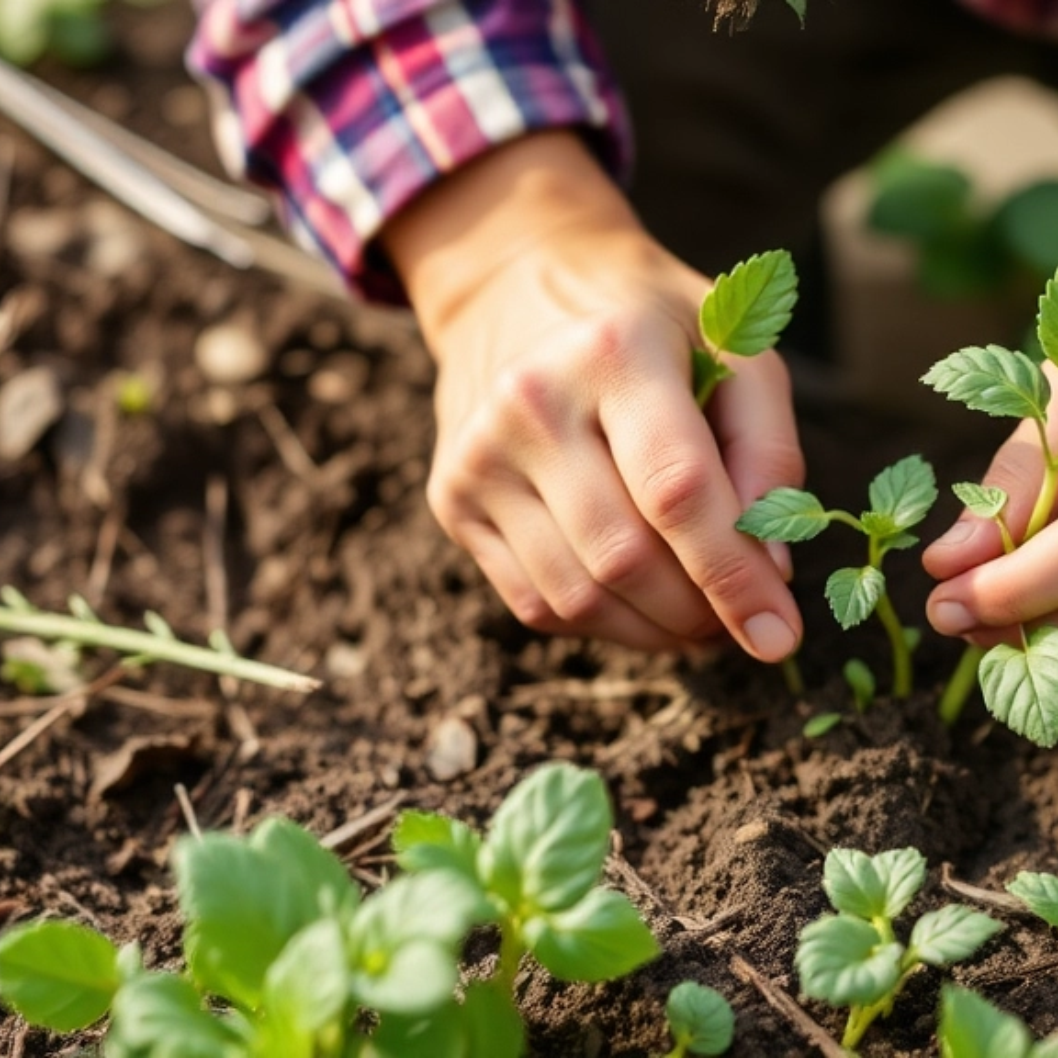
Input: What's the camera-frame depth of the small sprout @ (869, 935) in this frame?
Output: 52.2 centimeters
